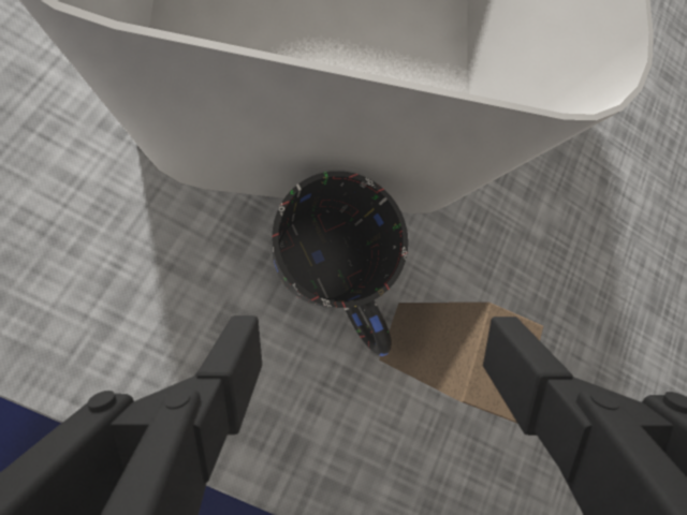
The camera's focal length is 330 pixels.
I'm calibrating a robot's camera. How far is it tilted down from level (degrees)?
75
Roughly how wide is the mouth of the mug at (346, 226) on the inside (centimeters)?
7
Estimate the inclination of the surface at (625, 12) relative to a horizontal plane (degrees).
90
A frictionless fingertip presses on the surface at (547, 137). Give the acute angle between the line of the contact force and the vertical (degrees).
90
